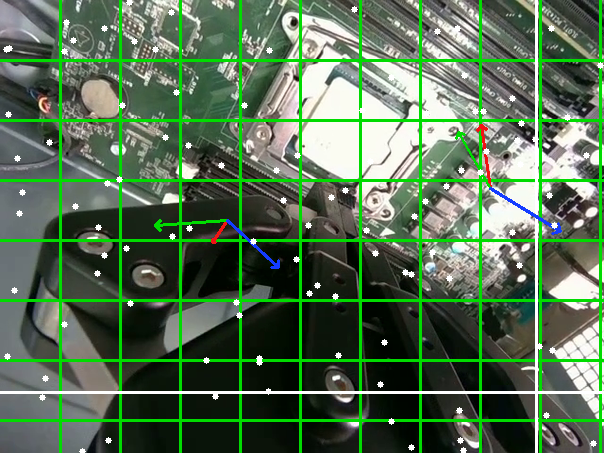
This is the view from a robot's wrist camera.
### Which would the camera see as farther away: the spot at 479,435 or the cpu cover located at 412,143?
cpu cover located at 412,143

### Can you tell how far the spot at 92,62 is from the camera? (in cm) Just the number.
18.4

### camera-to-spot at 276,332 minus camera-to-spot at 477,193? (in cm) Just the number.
-12.5

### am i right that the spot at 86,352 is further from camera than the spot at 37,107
no

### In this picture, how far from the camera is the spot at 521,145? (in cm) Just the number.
19.0

